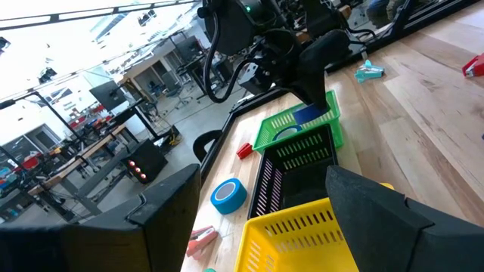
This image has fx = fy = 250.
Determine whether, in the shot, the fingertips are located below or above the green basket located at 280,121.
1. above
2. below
2
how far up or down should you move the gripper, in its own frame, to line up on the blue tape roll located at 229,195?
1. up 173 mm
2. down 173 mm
2
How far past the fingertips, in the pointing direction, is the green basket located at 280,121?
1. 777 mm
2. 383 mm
2
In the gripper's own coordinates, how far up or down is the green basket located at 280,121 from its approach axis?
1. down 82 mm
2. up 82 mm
1
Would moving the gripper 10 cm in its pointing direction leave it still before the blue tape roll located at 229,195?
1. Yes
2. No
1
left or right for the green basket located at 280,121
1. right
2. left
1
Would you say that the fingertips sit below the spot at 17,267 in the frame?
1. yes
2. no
2
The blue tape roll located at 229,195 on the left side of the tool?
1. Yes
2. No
1
